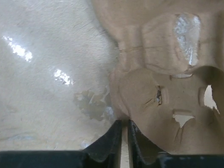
Counting only the direction the gripper points, the brown pulp cup carrier @ x=177, y=97 is ahead of the jaw tips by 26 millimetres.
The left-right offset of the brown pulp cup carrier @ x=177, y=97 with respect to the end effector is 52 millimetres right.
